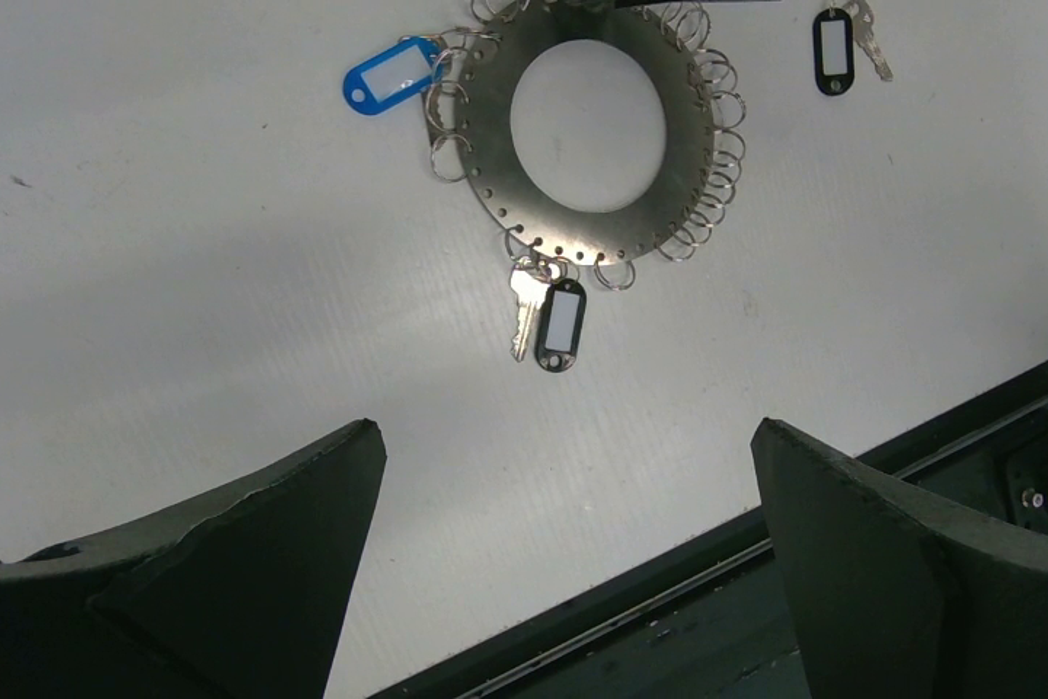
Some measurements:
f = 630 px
Q: How long is it, the blue tag at (390, 76)? A rough figure will do. Spell it out.
A: five centimetres
Q: What's the distance from my viewpoint to the black key tag at (566, 294)? A rough figure will do. Spell it out.
A: thirty-three centimetres
Q: What is the distance between the camera and the blue tag at (390, 76)? A rough figure will do. Spell it out.
A: twenty-nine centimetres
